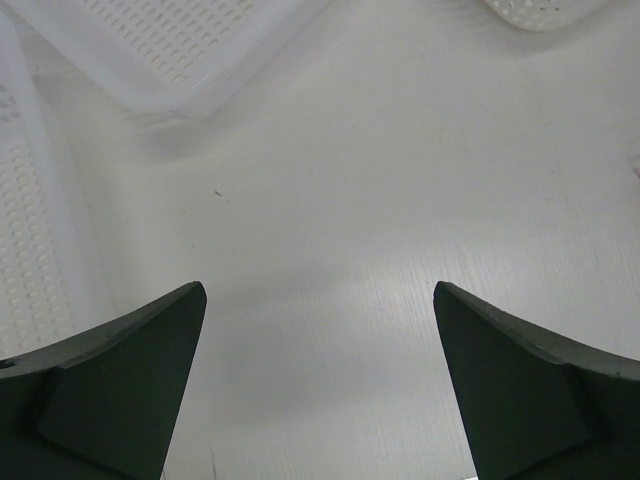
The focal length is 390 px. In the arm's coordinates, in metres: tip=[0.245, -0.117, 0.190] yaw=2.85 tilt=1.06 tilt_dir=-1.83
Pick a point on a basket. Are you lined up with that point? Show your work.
Basket: pixel (163, 55)
Going straight down, the gripper lands at: (321, 308)
Error right in the image ≈ -0.148 m
Error up in the image ≈ 0.238 m
Image right, in the arm's axes = (cos(yaw), sin(yaw)) = (cos(2.85), sin(2.85)) = (-0.958, 0.287)
Image up, in the arm's axes = (-sin(yaw), cos(yaw)) = (-0.287, -0.958)
Move = error right * image right + error up * image up = -0.148 * (-0.958, 0.287) + 0.238 * (-0.287, -0.958) = (0.073, -0.270) m
Target = tip + move = (0.245, -0.117) + (0.073, -0.270) = (0.318, -0.387) m
Length of the move = sqrt(0.073^2 + (-0.270)^2) = 0.280 m
Lined up (within 0.02 m)? 0.280 >= 0.02, so no
